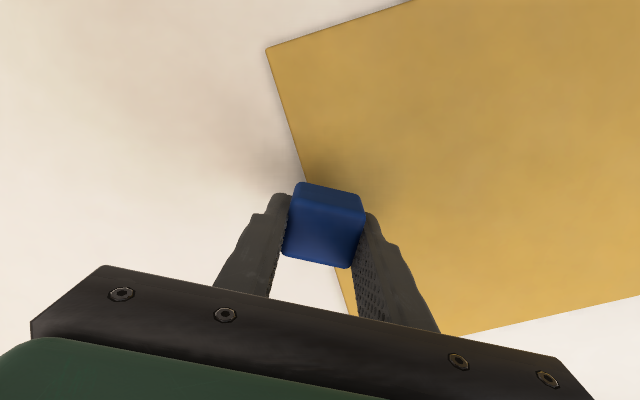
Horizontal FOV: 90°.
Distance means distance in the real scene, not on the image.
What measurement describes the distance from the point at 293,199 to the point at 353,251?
0.040 meters

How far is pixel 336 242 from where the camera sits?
0.157m

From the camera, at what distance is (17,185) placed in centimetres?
21.7

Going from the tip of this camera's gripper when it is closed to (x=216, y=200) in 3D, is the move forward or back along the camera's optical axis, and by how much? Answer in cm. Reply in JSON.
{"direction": "forward", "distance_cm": 3.5}

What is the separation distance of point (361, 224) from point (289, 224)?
0.035 m

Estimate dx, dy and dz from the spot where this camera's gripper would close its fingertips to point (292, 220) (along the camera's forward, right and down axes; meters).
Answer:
(-0.032, -0.014, -0.003)

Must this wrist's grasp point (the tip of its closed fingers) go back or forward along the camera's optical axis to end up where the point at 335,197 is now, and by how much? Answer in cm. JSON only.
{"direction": "back", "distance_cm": 2.0}

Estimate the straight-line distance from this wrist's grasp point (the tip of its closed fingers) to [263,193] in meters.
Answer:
0.054

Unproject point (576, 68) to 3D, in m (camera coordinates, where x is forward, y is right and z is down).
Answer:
(0.189, 0.152, -0.078)

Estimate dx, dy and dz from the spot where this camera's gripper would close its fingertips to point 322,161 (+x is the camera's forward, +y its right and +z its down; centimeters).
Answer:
(2.2, 0.1, -3.8)

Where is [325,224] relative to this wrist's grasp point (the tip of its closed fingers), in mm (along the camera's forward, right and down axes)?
(-31, 2, -1)

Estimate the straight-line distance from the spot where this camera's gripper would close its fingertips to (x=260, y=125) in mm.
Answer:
74

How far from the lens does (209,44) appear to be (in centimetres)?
18.9

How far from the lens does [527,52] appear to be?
187 millimetres

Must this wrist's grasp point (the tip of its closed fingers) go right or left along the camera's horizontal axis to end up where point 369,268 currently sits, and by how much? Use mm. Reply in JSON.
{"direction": "right", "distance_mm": 20}

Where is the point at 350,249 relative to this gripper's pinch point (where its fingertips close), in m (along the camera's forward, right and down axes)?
(-0.027, 0.015, 0.012)

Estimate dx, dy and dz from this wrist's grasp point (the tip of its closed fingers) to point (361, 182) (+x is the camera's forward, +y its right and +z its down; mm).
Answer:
(26, 27, -24)

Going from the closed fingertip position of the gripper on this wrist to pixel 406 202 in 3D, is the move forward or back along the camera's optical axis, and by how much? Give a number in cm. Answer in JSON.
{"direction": "forward", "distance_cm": 3.1}

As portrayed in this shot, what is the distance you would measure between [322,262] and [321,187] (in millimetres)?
41

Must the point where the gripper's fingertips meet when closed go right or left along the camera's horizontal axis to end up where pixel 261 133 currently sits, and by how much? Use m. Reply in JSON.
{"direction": "left", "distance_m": 0.038}
